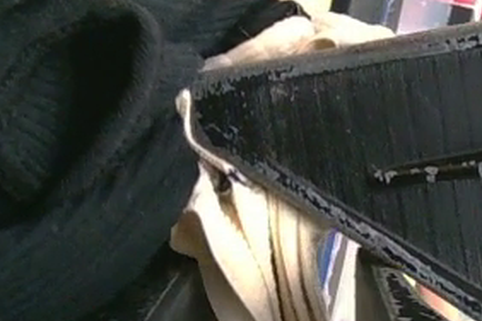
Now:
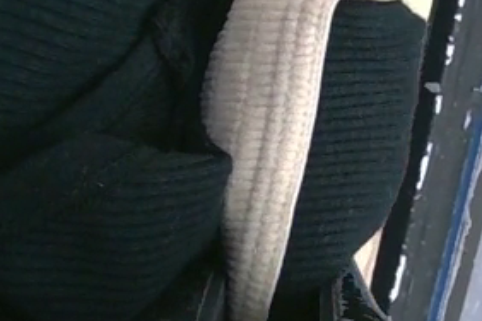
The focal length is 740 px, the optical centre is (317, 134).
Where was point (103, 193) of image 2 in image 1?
moved
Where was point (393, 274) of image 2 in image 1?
out of view
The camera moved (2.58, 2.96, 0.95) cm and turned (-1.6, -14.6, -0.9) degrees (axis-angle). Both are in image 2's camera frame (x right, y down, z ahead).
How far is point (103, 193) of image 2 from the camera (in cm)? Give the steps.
Same point in image 1: it moved, so can't triangulate
Depth: about 9.6 cm
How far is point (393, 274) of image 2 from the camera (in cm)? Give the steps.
Same point in image 1: out of view, so can't triangulate
Depth: about 28.9 cm
